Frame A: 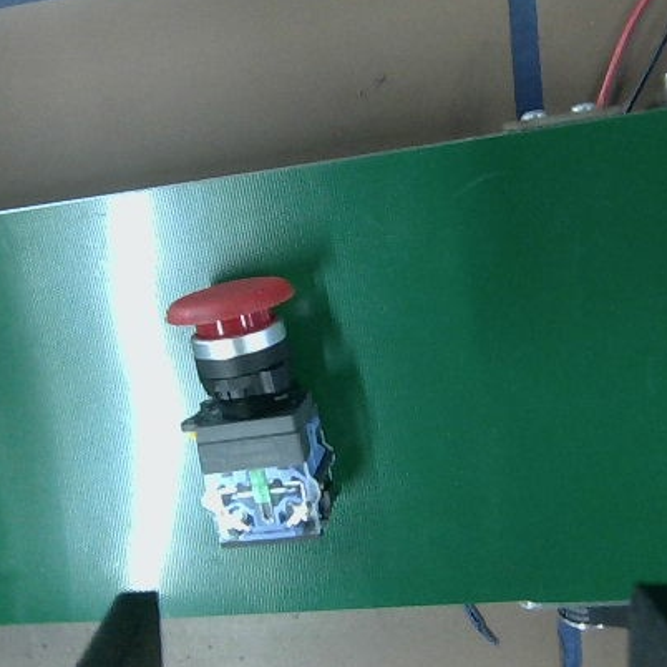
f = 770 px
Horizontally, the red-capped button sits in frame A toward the left.
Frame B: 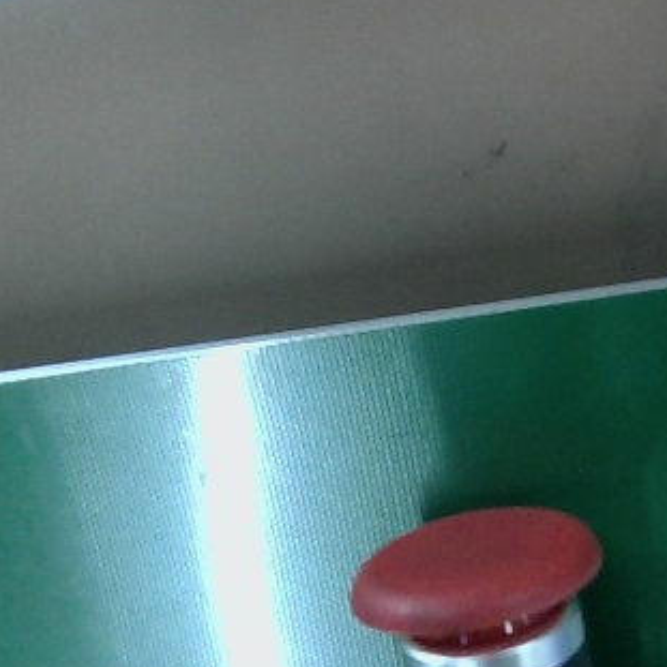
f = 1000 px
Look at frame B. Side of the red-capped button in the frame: right.
